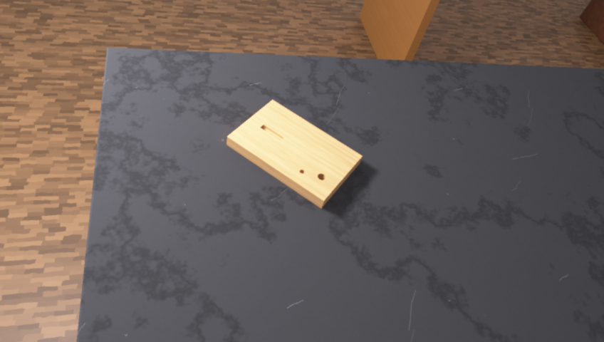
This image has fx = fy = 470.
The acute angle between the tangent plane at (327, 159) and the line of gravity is 90°.
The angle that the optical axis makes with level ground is 49°.
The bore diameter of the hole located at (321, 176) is 9 millimetres.
